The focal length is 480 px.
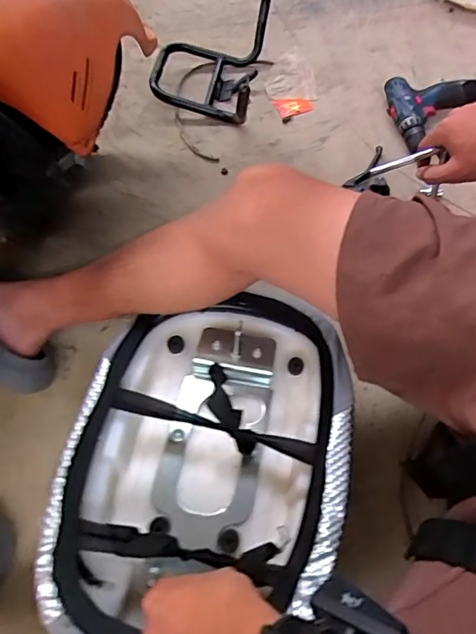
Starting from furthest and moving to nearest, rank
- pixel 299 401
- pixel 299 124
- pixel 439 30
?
pixel 439 30 → pixel 299 124 → pixel 299 401

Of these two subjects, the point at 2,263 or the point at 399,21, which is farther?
the point at 399,21

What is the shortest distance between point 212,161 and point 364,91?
1.212ft

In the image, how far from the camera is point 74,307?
0.62 m

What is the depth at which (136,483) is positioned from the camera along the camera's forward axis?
54.2cm

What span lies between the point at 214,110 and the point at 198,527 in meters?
0.71

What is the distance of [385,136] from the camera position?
0.85m

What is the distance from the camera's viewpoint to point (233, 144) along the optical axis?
882 millimetres

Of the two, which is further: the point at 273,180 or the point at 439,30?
the point at 439,30

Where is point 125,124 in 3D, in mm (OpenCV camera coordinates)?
(-212, -374, 912)

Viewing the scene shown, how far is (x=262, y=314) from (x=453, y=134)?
0.31m

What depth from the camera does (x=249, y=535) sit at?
517 millimetres

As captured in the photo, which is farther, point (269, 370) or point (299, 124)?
point (299, 124)

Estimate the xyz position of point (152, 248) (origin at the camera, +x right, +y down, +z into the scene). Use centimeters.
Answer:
(-9.1, -8.0, 54.2)

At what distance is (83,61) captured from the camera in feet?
1.75

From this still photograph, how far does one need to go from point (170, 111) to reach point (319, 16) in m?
0.50

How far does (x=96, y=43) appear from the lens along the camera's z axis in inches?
21.32

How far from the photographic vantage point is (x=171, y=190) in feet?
2.75

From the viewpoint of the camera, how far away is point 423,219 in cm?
41.1

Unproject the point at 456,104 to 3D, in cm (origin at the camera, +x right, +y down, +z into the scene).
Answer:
(43.9, -42.9, 86.3)

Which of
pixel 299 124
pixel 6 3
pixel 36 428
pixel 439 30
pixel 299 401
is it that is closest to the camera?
pixel 6 3

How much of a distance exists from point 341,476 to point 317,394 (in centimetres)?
10.4

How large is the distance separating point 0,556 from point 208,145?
2.173 feet
